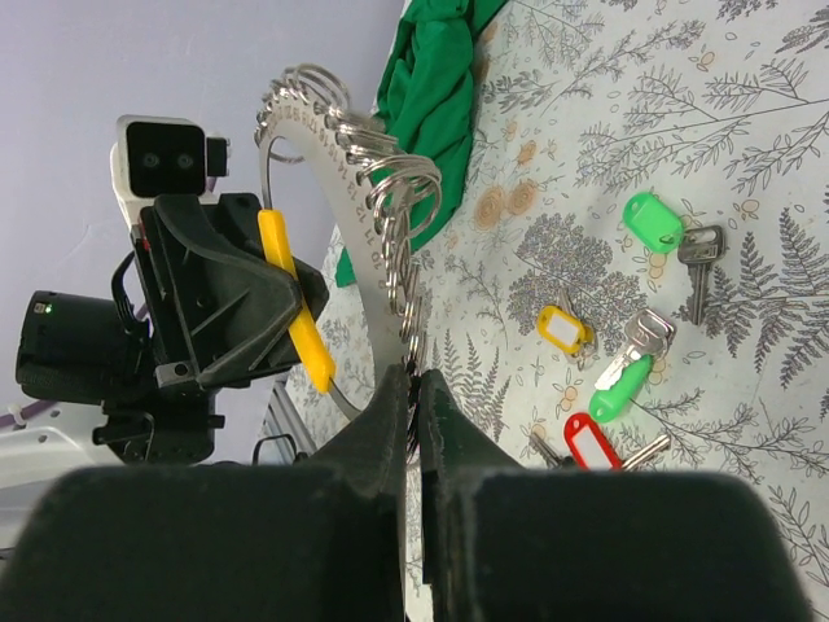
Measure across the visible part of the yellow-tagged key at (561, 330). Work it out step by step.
Actual size ~ 2.2 cm
Endpoints: (553, 342), (572, 316)
Size in the image = sqrt((572 - 553)**2 + (342 - 316)**2) = 32 px
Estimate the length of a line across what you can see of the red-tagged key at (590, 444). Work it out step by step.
Actual size ~ 2.2 cm
Endpoints: (574, 456), (604, 436)
Size in the image = sqrt((604 - 574)**2 + (456 - 436)**2) = 36 px
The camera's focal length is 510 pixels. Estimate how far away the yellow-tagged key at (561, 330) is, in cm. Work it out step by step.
Depth = focal length * actual size / size in the image = 510 * 2.2 / 32 = 35.1 cm
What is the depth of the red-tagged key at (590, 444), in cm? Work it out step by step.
Depth = focal length * actual size / size in the image = 510 * 2.2 / 36 = 31.2 cm
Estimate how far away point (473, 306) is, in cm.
42.3
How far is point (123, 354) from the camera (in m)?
0.302
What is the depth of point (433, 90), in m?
0.468
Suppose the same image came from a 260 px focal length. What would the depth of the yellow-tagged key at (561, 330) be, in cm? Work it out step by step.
Depth = focal length * actual size / size in the image = 260 * 2.2 / 32 = 17.9 cm
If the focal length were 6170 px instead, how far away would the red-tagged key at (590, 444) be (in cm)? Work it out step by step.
Depth = focal length * actual size / size in the image = 6170 * 2.2 / 36 = 377.1 cm
